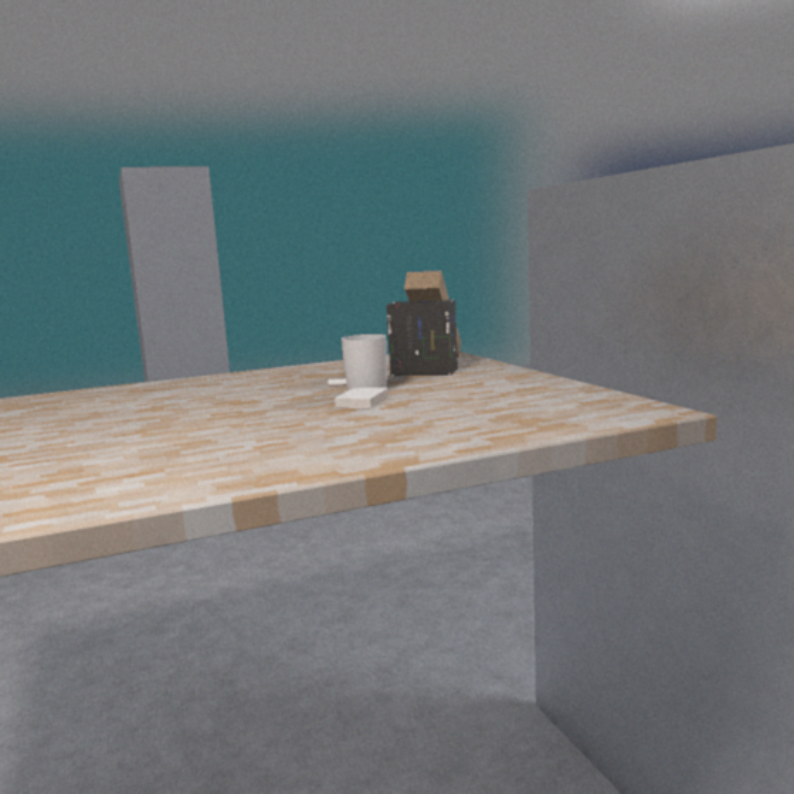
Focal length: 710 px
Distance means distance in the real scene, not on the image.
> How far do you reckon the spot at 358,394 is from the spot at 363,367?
64 mm
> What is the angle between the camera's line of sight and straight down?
78 degrees
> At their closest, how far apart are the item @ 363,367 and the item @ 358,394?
10 mm
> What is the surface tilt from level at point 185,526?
90 degrees
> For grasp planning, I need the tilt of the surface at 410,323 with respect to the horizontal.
90 degrees
